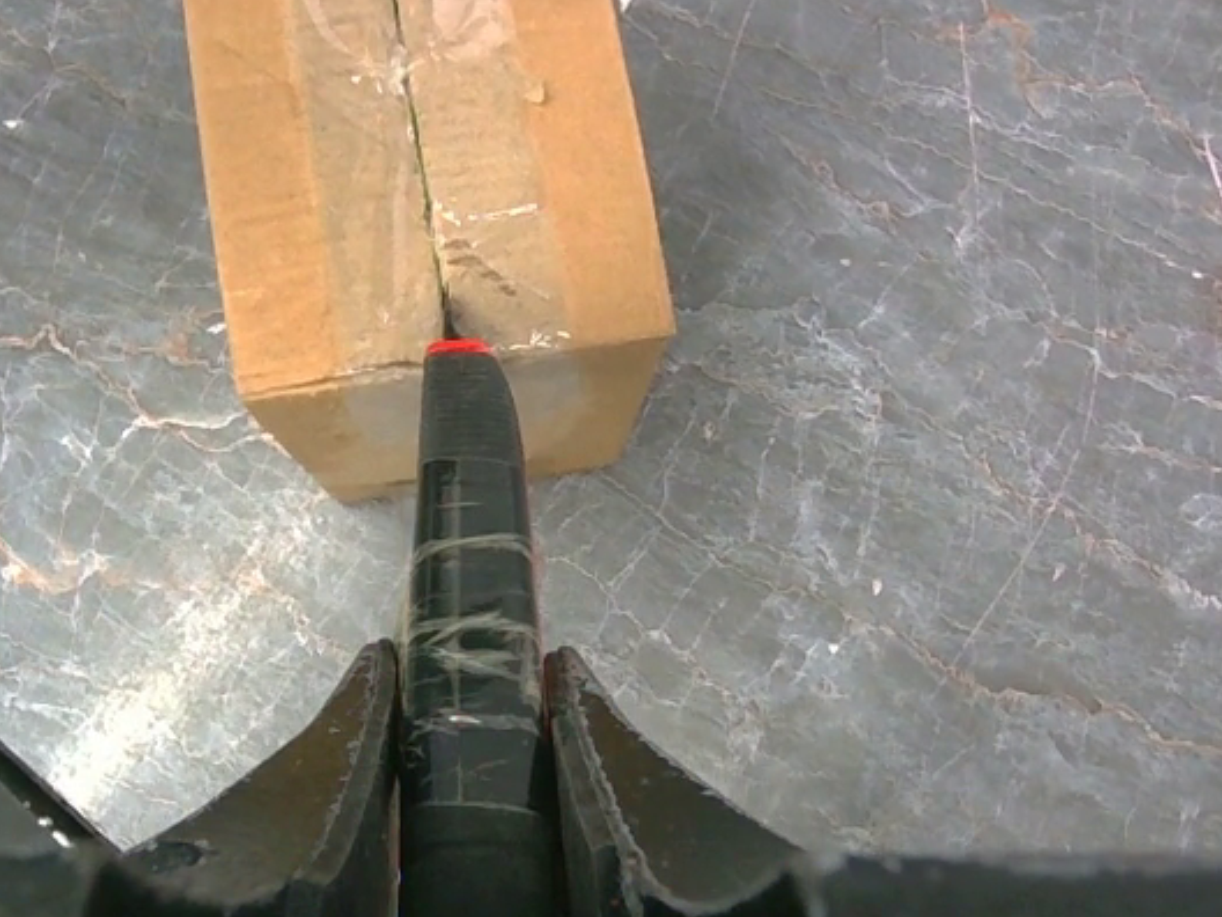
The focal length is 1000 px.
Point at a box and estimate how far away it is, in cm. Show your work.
Pixel: (422, 140)
Edge pixels: (216, 256), (649, 197)
Span in pixels = sqrt((649 - 216)^2 + (256 - 197)^2) = 437 px
Actual span ≈ 9.4 cm
Depth = focal length * actual span / span in pixels = 1000 * 9.4 / 437 = 21.5 cm
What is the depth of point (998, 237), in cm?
33.3
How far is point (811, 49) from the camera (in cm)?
34.5
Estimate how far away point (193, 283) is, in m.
0.343
